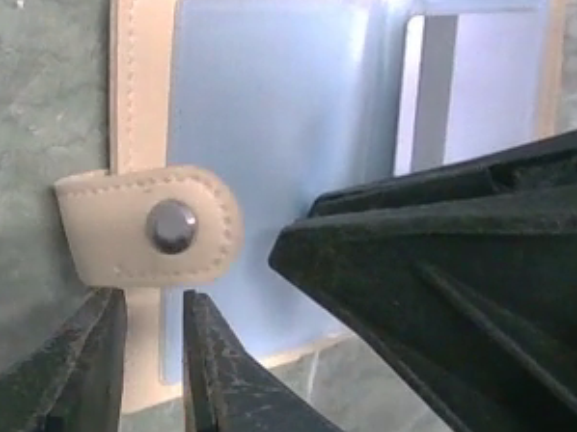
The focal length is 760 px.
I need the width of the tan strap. approx. 2.5 cm
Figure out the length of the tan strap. approx. 3.7 cm
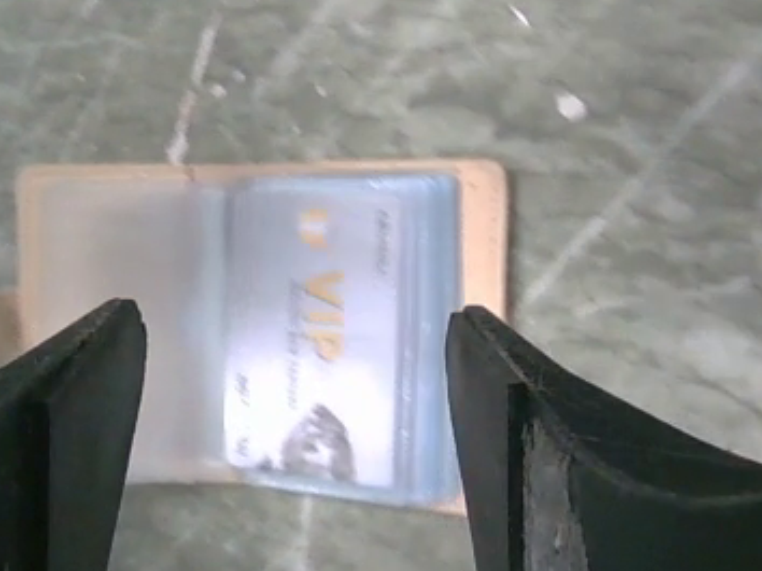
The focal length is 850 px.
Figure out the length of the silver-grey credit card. approx. 9.1 cm
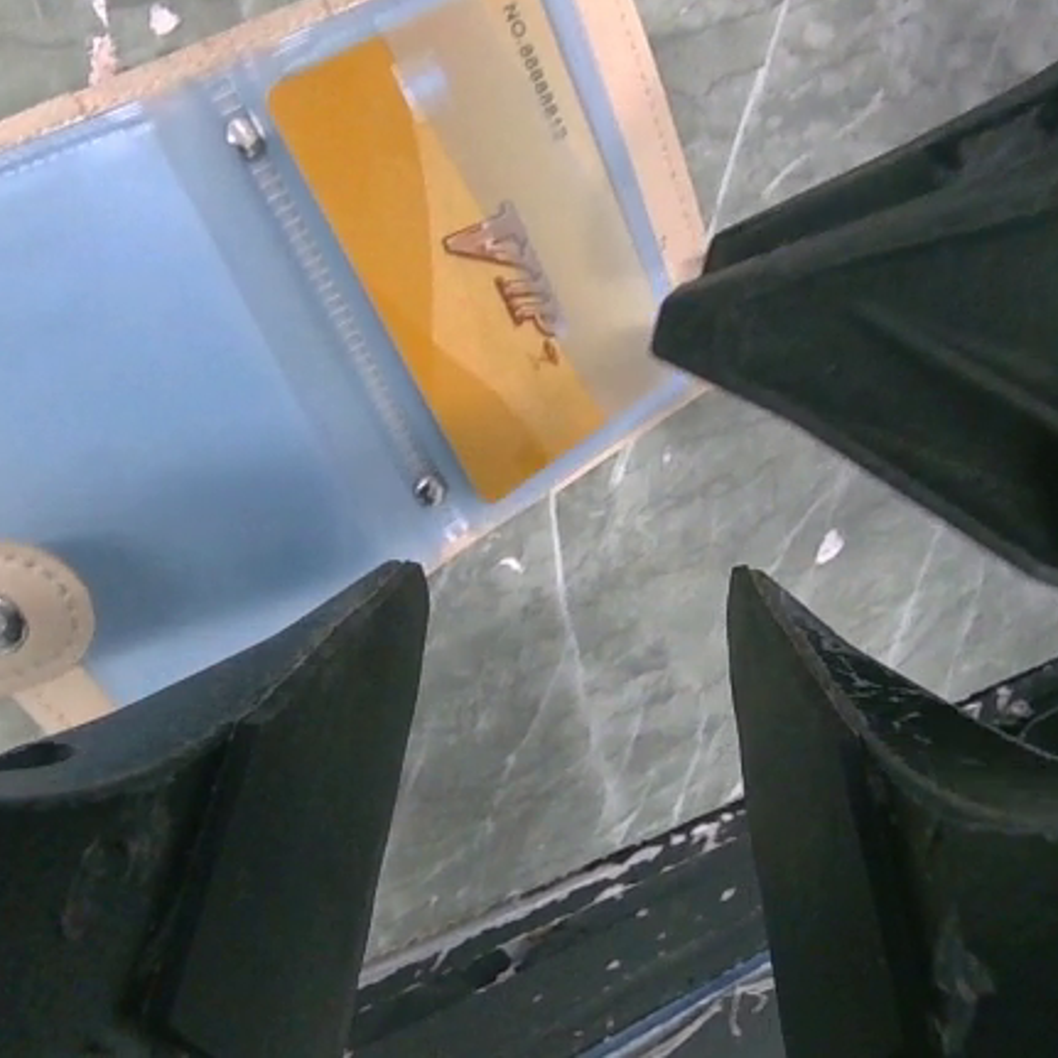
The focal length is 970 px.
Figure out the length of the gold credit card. approx. 8.9 cm
